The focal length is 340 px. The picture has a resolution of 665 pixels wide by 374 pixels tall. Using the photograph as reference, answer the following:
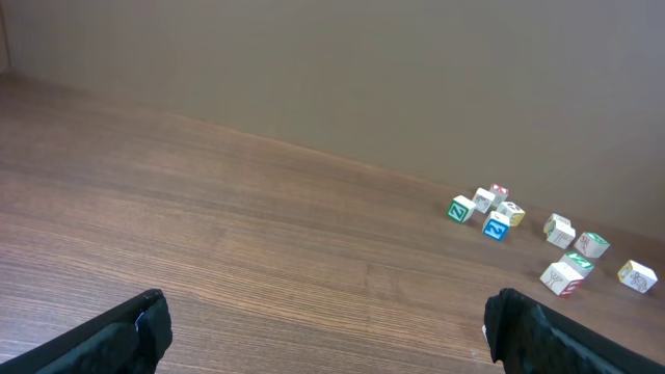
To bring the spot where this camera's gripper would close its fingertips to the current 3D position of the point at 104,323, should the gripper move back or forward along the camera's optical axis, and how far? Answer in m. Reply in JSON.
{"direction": "back", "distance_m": 0.023}

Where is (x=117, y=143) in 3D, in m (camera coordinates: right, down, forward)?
(-0.304, -0.062, 0.470)

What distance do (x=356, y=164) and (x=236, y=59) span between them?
10.84 inches

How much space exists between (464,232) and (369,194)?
0.513 ft

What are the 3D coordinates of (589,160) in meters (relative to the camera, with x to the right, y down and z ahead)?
(0.477, -0.051, 0.624)

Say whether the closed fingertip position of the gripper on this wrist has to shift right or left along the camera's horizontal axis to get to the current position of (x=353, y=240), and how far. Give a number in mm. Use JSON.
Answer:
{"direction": "right", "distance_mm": 25}

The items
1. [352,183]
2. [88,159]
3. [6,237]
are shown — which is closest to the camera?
[6,237]

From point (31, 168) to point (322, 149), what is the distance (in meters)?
0.414

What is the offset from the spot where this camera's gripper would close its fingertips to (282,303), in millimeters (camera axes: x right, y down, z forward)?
(-47, 73, 215)

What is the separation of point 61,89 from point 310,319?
593 millimetres

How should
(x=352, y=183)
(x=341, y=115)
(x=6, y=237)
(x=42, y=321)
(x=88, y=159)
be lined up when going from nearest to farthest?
(x=42, y=321) < (x=6, y=237) < (x=88, y=159) < (x=352, y=183) < (x=341, y=115)

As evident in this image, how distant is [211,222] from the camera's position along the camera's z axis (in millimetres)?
379

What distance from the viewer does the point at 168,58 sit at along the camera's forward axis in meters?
0.565

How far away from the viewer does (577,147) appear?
0.612 metres

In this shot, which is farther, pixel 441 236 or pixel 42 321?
pixel 441 236

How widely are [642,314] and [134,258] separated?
0.627 metres

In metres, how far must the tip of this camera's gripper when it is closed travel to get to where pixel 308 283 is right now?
0.254

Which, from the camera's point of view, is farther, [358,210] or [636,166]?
[636,166]

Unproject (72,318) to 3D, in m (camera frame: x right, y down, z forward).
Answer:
(-0.194, 0.097, 0.248)

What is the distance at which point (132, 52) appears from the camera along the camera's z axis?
0.563m

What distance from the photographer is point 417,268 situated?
1.330 ft

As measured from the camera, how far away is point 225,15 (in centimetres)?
53.0

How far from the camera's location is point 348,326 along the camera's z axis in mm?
307

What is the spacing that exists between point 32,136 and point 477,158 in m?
0.690

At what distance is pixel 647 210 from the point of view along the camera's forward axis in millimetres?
669

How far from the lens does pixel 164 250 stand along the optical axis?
0.327m

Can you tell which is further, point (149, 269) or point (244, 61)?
point (244, 61)
